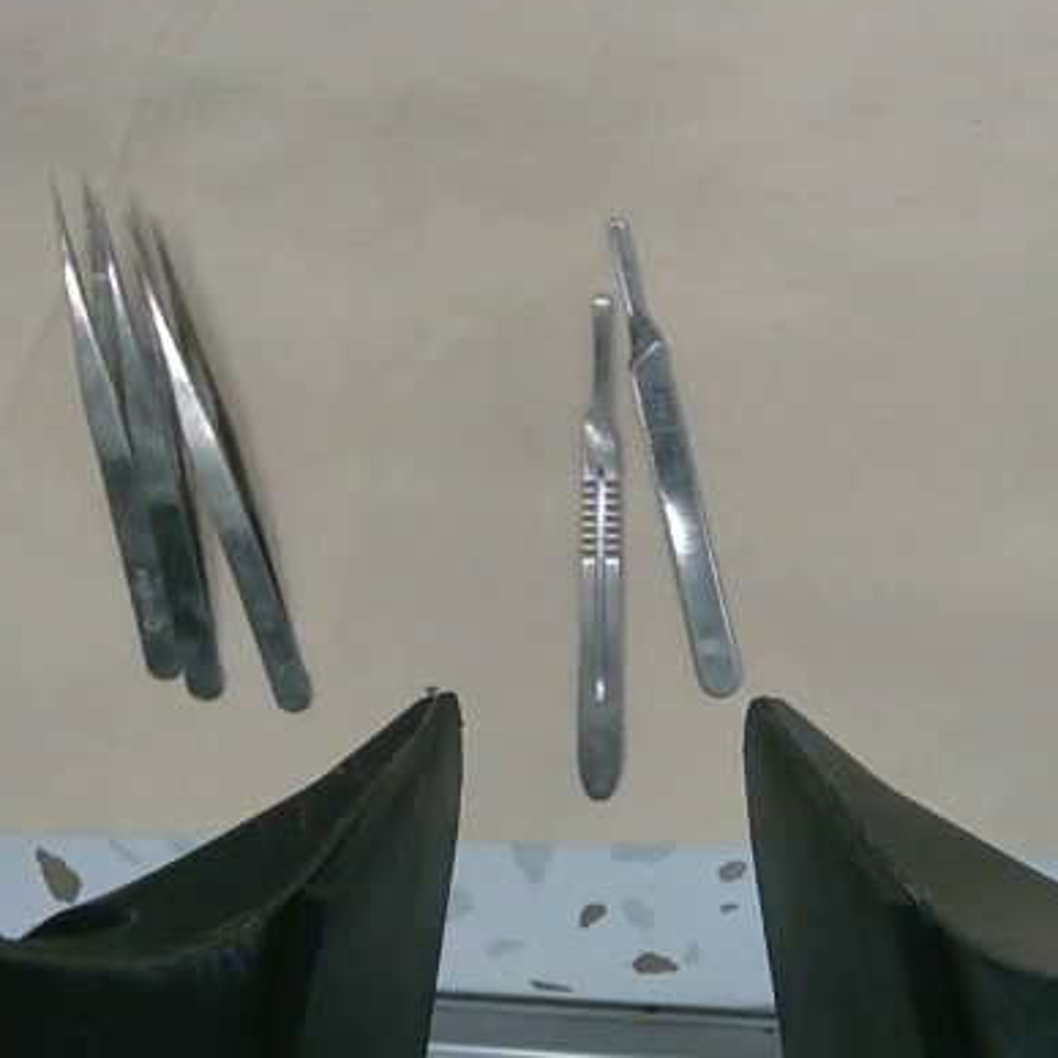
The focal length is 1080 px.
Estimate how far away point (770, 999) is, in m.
0.32
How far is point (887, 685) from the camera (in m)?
0.29
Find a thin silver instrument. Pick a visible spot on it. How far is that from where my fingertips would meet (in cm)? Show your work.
Where the fingertips would meet: pixel (600, 724), depth: about 14.9 cm
Thin silver instrument: pixel (653, 372), depth: about 26.6 cm
Ahead = object depth - fingertip depth = 26.6 - 14.9 = 11.7 cm
Right of the fingertips: about 1.2 cm
Down from the fingertips: about -7.3 cm
Total distance = sqrt(ahead^2 + right^2 + down^2) = sqrt(11.7^2 + 1.2^2 + (-7.3)^2) = 13.8 cm
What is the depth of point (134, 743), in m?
0.31
